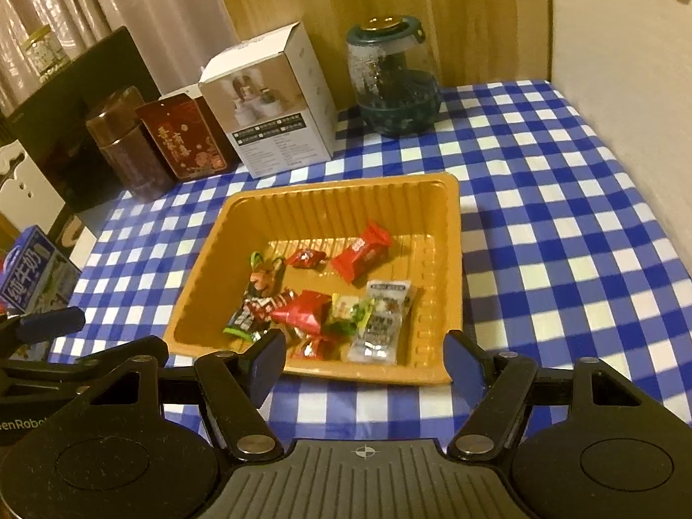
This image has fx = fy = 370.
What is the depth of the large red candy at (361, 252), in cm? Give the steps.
Physical size ≈ 6.9 cm
Endpoints: (338, 275), (385, 230)
Size in the image = √((385 − 338)² + (275 − 230)²) = 65 px
Distance = focal length × physical size / size in the image = 370 × 6.9 / 65 = 39.3 cm
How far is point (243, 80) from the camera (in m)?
0.433
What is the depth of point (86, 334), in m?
0.431
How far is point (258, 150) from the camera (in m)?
0.528
